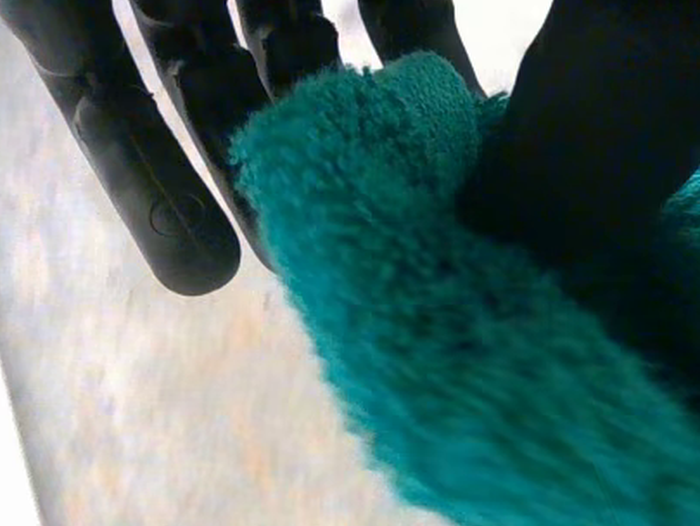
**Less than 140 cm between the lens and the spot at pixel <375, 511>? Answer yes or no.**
yes

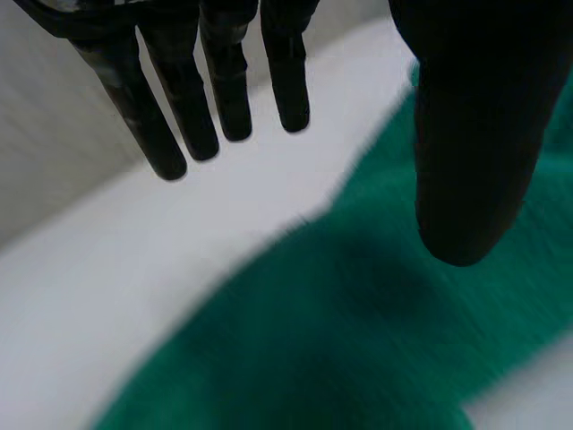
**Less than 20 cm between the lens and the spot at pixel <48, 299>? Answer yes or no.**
no

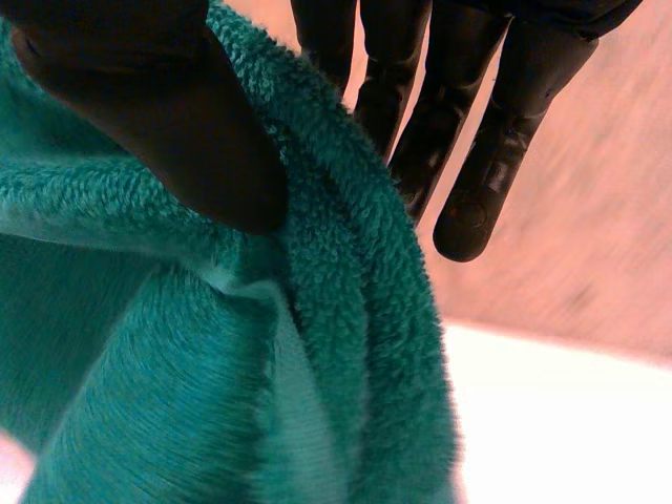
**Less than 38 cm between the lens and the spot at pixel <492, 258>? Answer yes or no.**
no

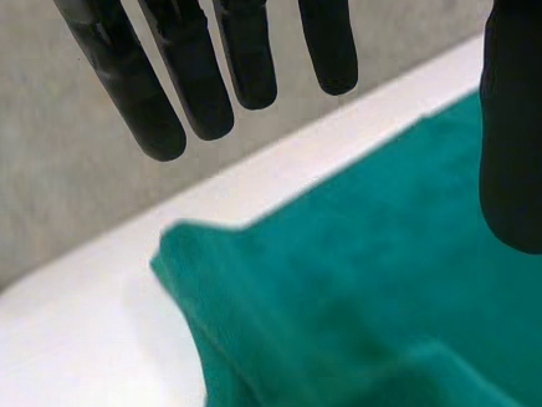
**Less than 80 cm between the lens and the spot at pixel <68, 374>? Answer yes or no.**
yes

